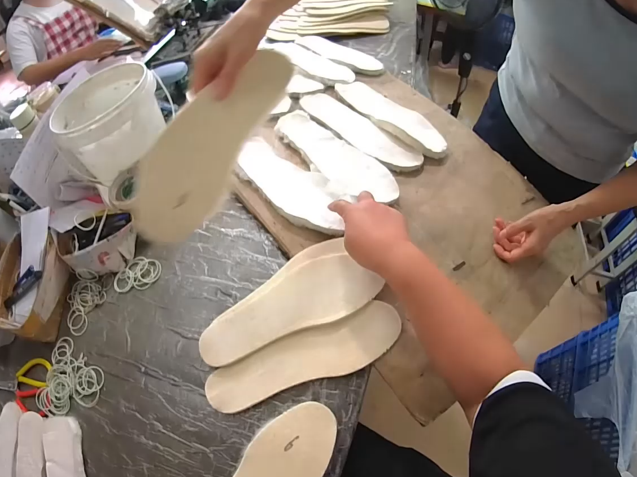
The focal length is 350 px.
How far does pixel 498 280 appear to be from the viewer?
19.29 inches

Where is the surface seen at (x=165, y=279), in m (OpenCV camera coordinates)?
(-0.243, 0.062, 0.516)

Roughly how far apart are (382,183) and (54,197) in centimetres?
60.0

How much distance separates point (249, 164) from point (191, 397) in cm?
39.6

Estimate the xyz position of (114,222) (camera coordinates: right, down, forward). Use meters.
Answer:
(-0.341, -0.039, 0.516)

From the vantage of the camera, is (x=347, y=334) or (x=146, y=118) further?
(x=146, y=118)

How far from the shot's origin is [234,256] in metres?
0.534

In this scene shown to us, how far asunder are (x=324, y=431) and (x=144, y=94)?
0.594 meters

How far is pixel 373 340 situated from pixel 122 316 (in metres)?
0.386

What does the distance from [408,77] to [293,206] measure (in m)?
0.506

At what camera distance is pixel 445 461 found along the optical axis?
434mm

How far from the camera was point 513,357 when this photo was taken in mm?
316

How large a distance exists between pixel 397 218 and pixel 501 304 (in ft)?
0.728

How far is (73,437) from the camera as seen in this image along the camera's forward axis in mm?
356

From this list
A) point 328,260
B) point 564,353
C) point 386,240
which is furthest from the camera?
point 564,353

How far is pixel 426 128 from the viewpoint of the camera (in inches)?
24.37

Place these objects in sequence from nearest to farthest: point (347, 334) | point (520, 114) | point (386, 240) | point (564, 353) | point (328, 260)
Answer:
point (386, 240) → point (347, 334) → point (328, 260) → point (520, 114) → point (564, 353)

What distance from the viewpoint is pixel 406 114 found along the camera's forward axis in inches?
25.71

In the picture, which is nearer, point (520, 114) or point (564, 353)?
point (520, 114)

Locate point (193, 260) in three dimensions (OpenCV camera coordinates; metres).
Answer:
(-0.200, 0.032, 0.532)

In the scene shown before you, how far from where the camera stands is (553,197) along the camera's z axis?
56.4 centimetres

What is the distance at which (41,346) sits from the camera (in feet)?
1.500

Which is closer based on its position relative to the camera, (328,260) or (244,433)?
(244,433)
